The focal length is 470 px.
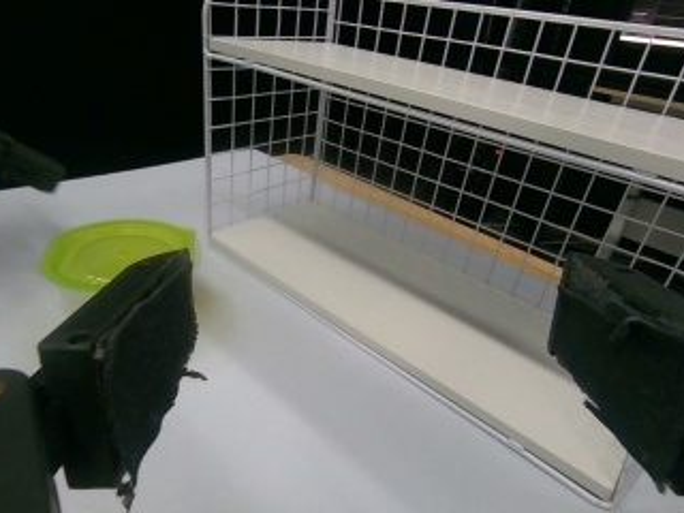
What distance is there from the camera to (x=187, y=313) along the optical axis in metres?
0.092

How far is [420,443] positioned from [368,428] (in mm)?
34

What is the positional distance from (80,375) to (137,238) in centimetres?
31.6

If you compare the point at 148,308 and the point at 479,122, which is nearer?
the point at 148,308

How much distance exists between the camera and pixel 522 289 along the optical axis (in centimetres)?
47.9

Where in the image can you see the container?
(114, 251)

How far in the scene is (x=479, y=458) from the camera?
0.296 metres

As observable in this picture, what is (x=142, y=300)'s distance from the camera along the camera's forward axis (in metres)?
0.074

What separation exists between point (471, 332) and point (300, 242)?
194 mm

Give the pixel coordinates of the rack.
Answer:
(516, 161)

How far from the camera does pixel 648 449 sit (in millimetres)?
73

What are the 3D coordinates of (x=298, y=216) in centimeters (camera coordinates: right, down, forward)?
(-5.1, -4.5, 53.2)

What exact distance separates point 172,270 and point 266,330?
0.297 meters

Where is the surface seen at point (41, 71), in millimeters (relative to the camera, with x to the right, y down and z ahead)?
(-371, -229, 556)

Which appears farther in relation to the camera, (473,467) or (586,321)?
(473,467)

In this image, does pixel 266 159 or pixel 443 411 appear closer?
pixel 443 411

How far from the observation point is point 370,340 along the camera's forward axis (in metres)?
0.365

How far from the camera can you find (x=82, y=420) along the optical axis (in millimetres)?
63

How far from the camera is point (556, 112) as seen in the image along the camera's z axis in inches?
11.02
